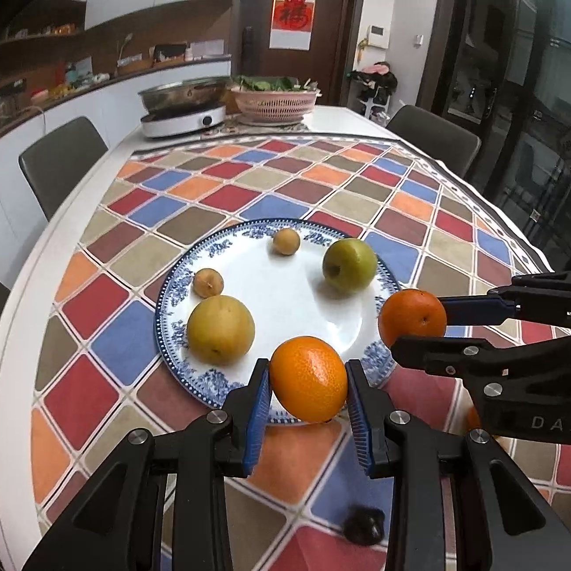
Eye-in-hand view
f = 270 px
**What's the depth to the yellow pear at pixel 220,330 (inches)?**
6.6

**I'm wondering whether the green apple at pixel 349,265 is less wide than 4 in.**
yes

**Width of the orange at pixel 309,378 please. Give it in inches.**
1.3

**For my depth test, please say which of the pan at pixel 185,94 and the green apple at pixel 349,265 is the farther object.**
pan

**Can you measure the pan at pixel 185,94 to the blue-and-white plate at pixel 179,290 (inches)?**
22.9

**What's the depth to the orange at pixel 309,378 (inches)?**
4.0

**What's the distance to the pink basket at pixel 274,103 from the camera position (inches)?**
21.3

